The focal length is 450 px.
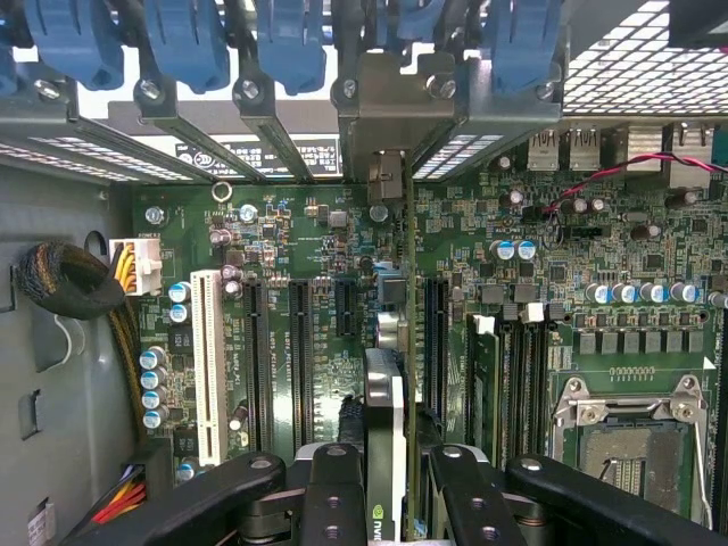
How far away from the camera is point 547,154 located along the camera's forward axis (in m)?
0.187

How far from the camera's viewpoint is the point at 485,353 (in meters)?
0.191

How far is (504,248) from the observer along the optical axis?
0.198m

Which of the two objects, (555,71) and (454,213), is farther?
(454,213)

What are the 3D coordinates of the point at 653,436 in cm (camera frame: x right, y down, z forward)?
(14.0, 7.6, 21.4)

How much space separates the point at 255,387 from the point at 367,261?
0.255ft

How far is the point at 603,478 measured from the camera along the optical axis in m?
0.215

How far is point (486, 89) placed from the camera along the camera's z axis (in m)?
0.092

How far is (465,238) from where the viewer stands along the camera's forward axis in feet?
0.671

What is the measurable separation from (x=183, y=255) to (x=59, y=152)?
0.081m

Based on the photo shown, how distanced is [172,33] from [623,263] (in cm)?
20.6

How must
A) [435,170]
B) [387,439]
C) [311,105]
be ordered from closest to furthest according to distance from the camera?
[387,439], [435,170], [311,105]

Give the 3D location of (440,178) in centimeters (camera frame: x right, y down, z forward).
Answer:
(3.2, -4.2, 18.7)

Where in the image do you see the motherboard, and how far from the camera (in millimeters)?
(307, 262), 203 millimeters

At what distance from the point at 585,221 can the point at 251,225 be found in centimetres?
15.2

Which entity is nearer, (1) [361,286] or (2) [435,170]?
(2) [435,170]

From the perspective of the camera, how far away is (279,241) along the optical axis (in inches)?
7.96

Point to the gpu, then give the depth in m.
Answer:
[385,427], 0.127 m

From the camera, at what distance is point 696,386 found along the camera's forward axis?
8.38 inches
